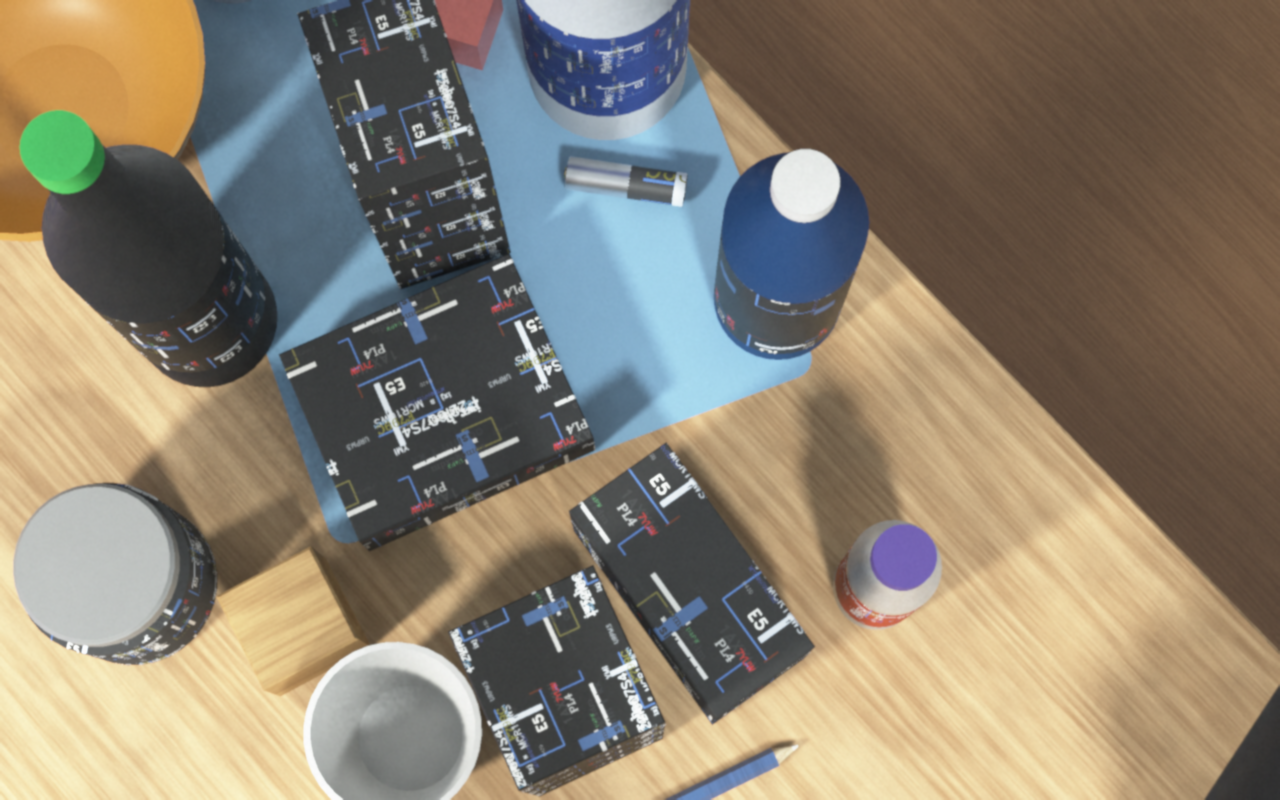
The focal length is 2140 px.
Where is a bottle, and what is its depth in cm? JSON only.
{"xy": [788, 253], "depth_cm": 98.7}
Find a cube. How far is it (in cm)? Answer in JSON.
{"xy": [293, 621], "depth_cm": 107.4}
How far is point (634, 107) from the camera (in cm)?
113.2
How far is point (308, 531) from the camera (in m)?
1.137
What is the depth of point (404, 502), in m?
1.096
